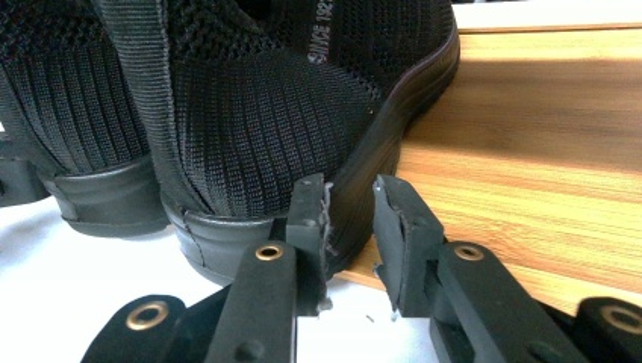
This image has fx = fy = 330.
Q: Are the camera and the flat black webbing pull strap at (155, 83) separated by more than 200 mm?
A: no
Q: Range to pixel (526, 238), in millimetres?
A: roughly 129 mm
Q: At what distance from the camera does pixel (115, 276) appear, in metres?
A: roughly 0.169 m
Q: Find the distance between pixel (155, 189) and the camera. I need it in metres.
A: roughly 0.169 m
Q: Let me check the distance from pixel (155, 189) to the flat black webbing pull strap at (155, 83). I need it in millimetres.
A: roughly 95 mm
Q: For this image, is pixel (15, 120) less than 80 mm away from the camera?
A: no
